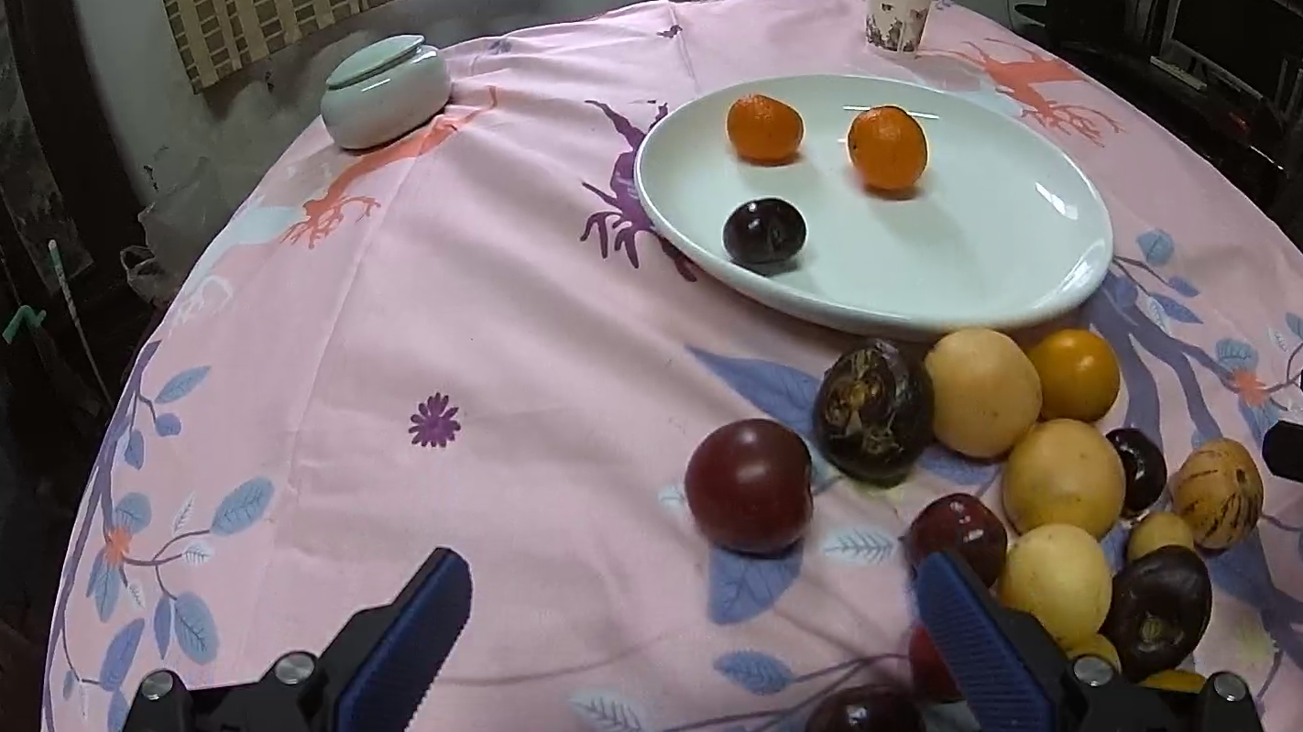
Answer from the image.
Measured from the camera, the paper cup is 40 centimetres away.
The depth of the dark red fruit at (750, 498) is 15 centimetres.
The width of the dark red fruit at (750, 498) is 4 centimetres.
